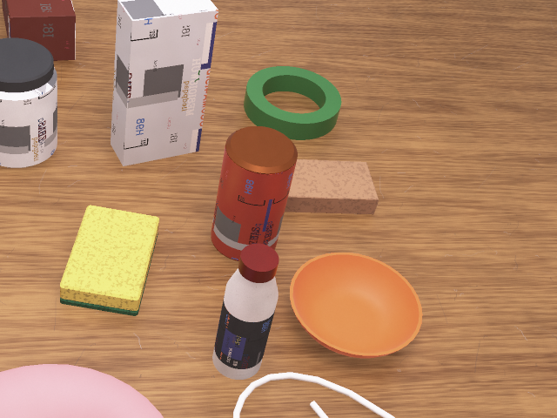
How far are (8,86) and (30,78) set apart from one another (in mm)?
21

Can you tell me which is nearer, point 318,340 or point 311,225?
point 318,340

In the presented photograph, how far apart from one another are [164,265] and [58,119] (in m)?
0.241

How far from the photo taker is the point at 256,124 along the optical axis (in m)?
1.003

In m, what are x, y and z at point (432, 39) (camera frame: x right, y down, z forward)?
(0.215, -0.235, 1.216)

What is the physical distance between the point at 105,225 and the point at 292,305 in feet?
0.634

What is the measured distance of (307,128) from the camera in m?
0.989

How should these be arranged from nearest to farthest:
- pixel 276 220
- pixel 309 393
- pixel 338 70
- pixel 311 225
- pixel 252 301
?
pixel 252 301, pixel 309 393, pixel 276 220, pixel 311 225, pixel 338 70

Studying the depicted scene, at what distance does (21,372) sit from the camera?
2.266 ft

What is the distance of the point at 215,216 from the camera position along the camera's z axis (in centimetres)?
82.9

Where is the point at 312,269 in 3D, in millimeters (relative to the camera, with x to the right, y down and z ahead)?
(31, 57, 816)

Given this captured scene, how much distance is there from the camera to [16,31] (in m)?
0.987

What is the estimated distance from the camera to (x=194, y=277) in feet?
2.679

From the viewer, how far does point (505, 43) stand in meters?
1.241

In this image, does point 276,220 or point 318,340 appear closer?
point 318,340

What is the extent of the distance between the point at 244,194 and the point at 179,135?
0.568 ft

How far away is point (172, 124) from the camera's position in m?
0.906
